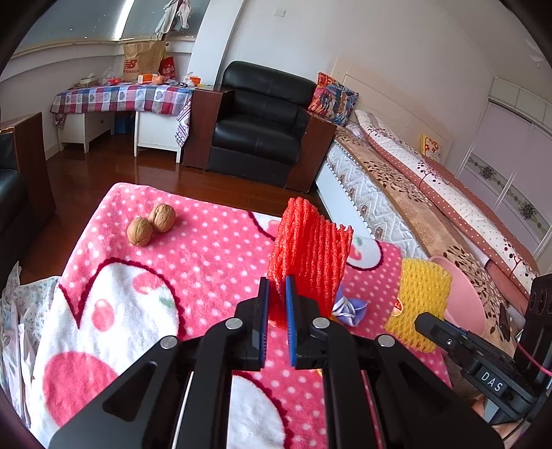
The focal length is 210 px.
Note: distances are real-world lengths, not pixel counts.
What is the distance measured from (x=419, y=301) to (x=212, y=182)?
50.55 inches

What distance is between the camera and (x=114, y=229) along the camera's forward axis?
0.206 m

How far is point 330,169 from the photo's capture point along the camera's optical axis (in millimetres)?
1257

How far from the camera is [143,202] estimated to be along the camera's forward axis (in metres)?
0.252

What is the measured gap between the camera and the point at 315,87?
1427 mm

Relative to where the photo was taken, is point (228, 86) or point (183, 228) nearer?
point (183, 228)

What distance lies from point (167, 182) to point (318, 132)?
0.964 m

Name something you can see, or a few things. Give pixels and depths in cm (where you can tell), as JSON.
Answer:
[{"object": "pink dotted blanket", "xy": [207, 262], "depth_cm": 23.5}, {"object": "black armchair", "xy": [262, 124], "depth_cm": 130.0}, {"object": "red foam fruit net", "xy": [310, 248]}, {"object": "checked-cloth table", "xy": [120, 96], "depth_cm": 88.4}, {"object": "bed", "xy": [414, 193], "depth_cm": 75.5}]

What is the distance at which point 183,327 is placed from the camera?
169 mm

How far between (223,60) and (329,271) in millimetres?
1952

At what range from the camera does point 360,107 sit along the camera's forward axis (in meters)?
1.574

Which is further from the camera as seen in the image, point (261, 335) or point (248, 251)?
point (248, 251)

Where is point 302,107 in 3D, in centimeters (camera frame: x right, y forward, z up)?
(20.0, 148.4, 94.8)

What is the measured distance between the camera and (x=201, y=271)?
224 millimetres

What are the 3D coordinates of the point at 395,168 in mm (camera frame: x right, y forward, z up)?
(656, 1011, 327)

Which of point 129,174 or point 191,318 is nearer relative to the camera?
point 191,318

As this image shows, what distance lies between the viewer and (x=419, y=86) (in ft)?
4.753

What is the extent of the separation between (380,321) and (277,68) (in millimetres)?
1908
